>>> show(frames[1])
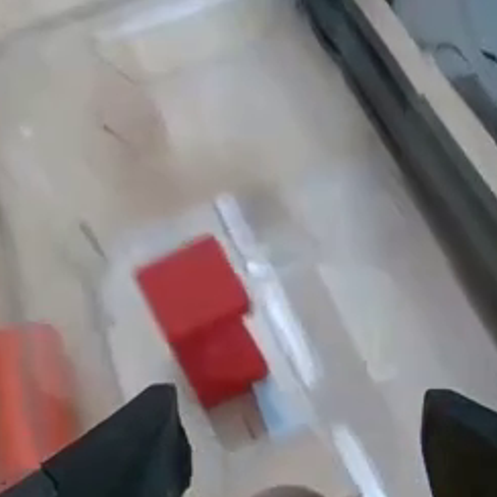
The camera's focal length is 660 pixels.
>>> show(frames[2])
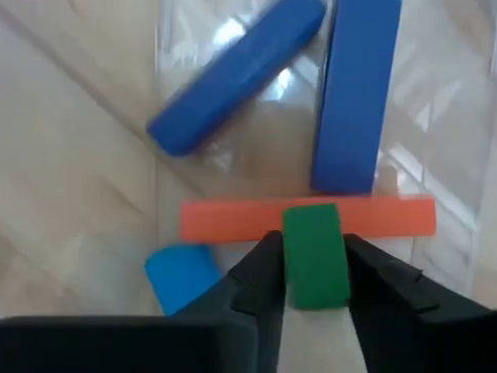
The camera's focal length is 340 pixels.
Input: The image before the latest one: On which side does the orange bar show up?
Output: left
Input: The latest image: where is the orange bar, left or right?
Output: right
